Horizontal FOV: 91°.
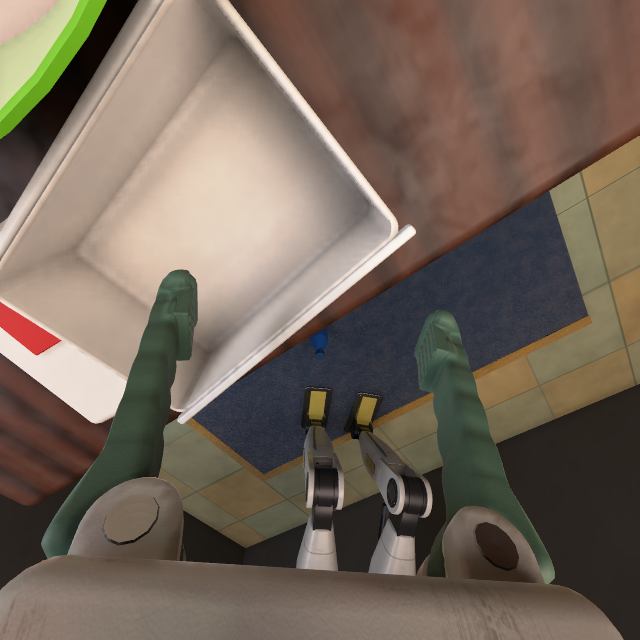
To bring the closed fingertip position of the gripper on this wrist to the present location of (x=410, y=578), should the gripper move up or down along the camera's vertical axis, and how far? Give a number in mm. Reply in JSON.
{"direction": "down", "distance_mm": 47}

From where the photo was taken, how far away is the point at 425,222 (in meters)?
0.24

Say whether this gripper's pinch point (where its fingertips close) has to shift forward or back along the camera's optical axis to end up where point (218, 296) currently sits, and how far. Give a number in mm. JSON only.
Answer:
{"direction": "forward", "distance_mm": 89}

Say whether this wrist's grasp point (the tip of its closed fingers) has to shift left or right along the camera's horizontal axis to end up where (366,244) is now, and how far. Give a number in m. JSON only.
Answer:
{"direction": "right", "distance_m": 0.032}

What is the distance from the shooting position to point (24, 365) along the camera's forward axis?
280mm

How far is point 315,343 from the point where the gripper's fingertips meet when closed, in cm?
80.7

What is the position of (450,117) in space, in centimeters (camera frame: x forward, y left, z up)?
(20.9, -8.8, 13.6)

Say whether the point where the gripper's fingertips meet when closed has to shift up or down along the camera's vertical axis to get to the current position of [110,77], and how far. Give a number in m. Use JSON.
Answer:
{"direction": "up", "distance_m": 0.099}

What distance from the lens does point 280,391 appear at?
1.22 meters

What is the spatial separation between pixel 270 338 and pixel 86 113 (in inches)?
5.46

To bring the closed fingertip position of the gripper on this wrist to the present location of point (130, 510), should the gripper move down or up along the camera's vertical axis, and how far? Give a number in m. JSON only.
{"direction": "down", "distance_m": 0.040}

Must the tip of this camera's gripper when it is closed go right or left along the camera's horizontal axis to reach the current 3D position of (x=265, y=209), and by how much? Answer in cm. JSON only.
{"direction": "left", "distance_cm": 3.7}

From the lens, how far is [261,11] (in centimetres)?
18.2

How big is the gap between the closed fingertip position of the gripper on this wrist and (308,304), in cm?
1.3

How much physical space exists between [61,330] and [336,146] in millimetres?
199

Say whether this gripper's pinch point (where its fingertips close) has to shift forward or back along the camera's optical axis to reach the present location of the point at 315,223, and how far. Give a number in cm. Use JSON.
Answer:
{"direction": "forward", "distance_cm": 6.1}

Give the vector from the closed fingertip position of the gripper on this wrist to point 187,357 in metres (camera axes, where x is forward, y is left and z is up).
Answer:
(-0.035, 0.056, -0.020)

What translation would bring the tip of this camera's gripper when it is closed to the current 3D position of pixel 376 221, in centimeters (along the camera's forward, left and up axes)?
(2.4, -4.0, 6.1)

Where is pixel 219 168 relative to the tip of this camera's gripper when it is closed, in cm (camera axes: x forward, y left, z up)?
(4.1, 6.6, 10.3)

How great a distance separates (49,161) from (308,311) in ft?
0.47
